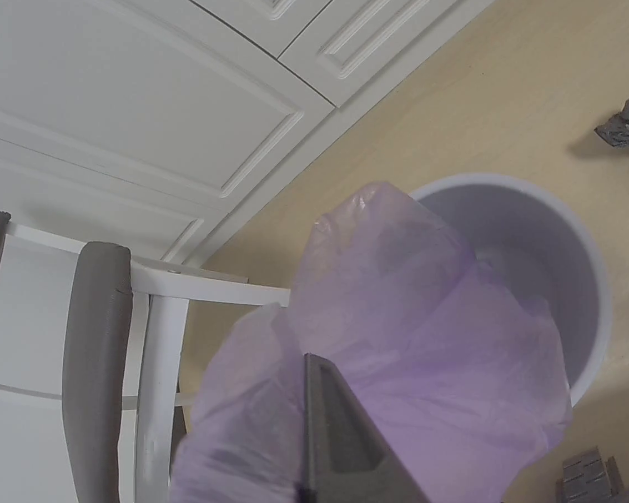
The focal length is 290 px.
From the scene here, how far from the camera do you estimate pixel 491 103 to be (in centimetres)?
43.3

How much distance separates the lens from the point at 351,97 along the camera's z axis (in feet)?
1.836

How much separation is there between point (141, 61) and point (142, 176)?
10.52 inches

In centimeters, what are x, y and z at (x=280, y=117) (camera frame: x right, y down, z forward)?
(-6.8, -27.2, 54.7)

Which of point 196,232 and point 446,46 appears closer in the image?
point 446,46

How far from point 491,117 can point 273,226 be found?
56.6 cm

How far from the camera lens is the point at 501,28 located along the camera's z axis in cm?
41.5

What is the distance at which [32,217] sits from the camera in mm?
521

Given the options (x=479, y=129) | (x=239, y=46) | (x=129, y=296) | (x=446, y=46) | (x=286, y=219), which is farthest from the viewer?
(x=286, y=219)

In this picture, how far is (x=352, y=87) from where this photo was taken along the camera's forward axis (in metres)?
0.533

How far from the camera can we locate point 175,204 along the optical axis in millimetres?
666

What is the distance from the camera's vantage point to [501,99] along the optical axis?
0.419 meters

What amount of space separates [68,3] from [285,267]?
0.674 metres

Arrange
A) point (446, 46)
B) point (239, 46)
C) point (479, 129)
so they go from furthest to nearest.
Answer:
point (446, 46) → point (479, 129) → point (239, 46)

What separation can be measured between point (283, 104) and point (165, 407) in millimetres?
534

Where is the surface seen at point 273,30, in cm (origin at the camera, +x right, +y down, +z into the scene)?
(-6.3, -35.7, 38.2)

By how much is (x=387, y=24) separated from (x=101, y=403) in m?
0.683

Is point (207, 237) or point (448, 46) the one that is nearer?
point (448, 46)

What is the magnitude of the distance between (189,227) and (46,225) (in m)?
0.391

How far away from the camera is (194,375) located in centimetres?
90.1

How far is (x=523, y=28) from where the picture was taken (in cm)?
38.6

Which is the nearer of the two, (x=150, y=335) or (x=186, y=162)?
(x=150, y=335)

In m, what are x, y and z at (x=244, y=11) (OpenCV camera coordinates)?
(-0.104, -0.363, 0.339)
